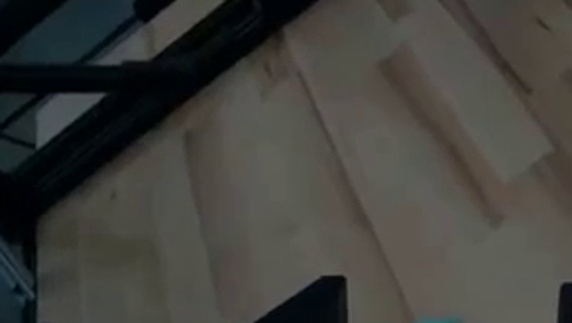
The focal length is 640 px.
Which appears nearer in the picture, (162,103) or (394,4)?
(394,4)

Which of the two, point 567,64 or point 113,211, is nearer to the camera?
point 567,64

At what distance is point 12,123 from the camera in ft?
2.682

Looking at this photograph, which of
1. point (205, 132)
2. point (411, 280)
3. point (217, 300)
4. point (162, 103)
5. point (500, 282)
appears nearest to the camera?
point (500, 282)

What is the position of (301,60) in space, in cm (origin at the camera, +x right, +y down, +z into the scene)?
(1.7, -9.3, 60.7)

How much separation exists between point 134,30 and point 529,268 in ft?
2.002

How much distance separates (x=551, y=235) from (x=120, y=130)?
1.537 ft

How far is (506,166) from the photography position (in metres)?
0.411

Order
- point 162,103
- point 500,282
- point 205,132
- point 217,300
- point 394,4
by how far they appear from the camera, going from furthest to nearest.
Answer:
1. point 162,103
2. point 205,132
3. point 394,4
4. point 217,300
5. point 500,282

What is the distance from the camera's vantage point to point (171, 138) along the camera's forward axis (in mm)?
664

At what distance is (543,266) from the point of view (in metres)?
0.359

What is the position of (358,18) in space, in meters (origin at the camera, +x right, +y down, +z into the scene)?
(0.068, -0.129, 0.589)

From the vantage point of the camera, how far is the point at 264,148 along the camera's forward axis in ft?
1.875

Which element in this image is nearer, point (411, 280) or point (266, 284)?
point (411, 280)

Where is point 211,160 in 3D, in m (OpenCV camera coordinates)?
(-0.065, 0.000, 0.608)

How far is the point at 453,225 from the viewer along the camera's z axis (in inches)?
16.26

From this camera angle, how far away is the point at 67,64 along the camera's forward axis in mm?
651

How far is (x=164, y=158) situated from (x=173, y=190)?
49 mm

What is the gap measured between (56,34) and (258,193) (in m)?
0.587

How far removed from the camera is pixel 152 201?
0.629 meters

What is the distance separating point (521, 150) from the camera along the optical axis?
410mm

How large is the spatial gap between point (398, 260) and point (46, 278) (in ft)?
1.289

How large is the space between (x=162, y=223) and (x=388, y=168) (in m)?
0.231
